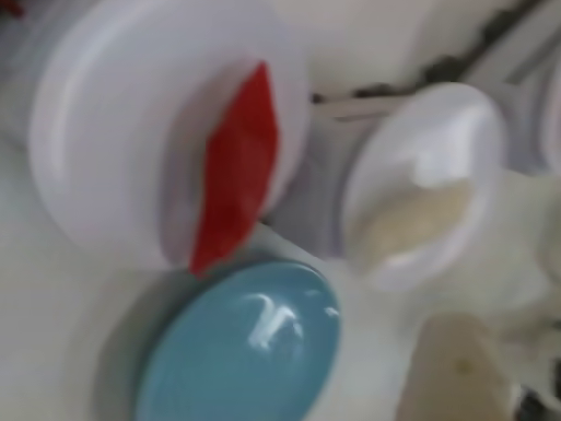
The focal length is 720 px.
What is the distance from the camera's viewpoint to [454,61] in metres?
0.371

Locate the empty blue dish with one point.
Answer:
(242,369)

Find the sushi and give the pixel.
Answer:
[235, 167]

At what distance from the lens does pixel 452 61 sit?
1.215 ft

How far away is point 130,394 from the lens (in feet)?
1.076

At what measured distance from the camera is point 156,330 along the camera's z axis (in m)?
0.323
